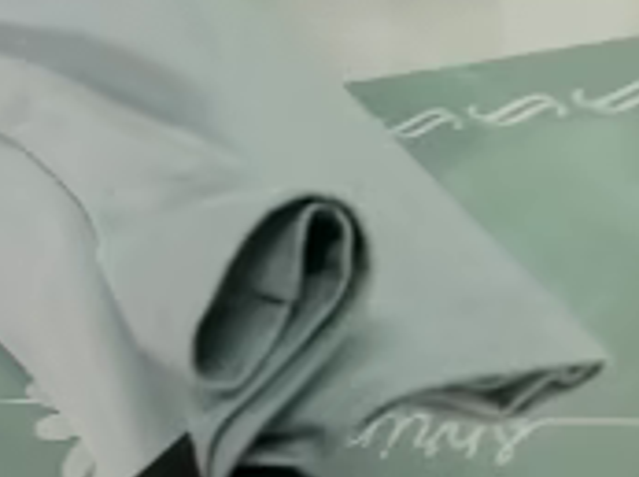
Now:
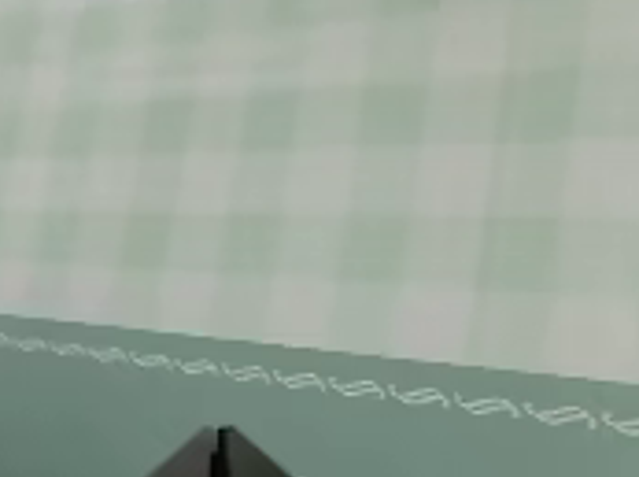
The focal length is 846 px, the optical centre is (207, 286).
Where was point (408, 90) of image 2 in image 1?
out of view
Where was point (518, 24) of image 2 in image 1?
out of view
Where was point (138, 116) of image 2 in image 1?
out of view
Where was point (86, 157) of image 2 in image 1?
out of view
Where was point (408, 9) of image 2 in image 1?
out of view
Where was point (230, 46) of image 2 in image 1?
out of view
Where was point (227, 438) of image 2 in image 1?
on the gripper
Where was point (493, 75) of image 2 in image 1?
out of view
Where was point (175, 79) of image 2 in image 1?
out of view
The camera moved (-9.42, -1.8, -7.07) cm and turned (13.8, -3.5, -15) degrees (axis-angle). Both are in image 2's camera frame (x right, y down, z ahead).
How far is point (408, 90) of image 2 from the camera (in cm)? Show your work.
Match in image 1: out of view, so can't triangulate
Depth ≈ 48.0 cm
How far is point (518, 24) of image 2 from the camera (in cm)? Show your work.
Match in image 1: out of view, so can't triangulate
Depth ≈ 45.3 cm
